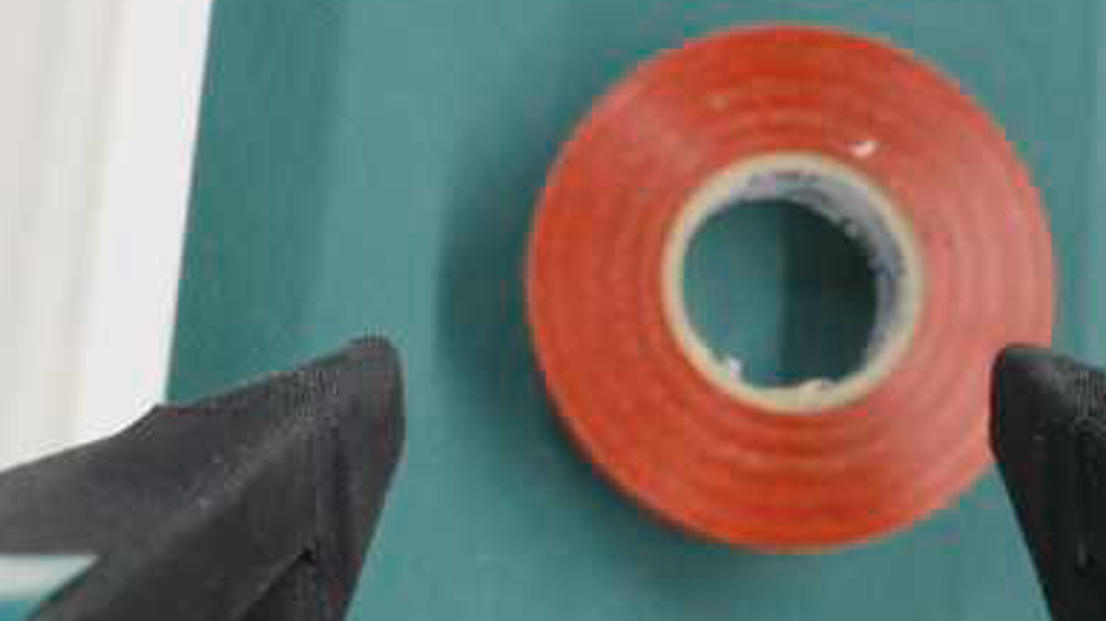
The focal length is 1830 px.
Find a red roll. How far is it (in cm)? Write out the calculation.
Location: (828, 122)
Opposite edges: (670, 520), (899, 50)
Size in the image = √((899 - 670)² + (520 - 50)²) = 523 px
Actual size ≈ 7.3 cm
Depth = focal length × actual size / size in the image = 1830 × 7.3 / 523 = 25.5 cm
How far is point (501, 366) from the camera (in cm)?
26.3
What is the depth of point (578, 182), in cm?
25.0
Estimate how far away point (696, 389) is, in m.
0.248
